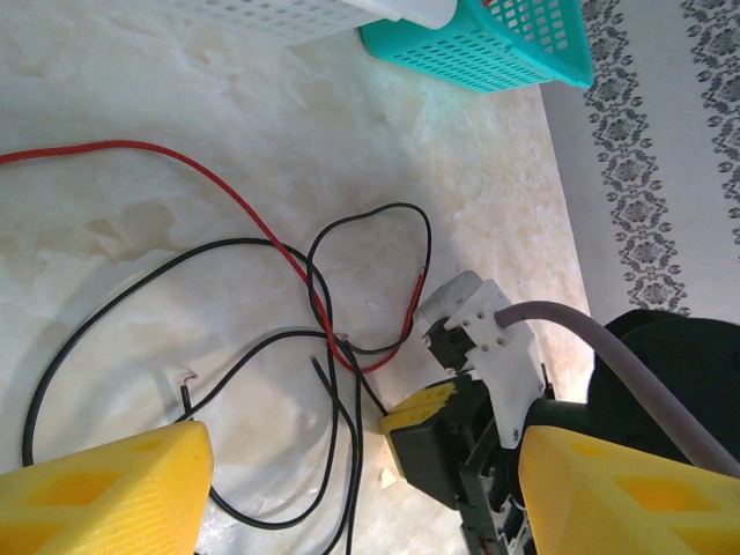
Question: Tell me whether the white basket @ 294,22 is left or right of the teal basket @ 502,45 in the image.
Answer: left

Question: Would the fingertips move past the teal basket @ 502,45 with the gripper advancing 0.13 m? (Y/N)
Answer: N

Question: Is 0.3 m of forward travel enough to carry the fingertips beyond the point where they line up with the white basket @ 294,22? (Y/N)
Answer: Y

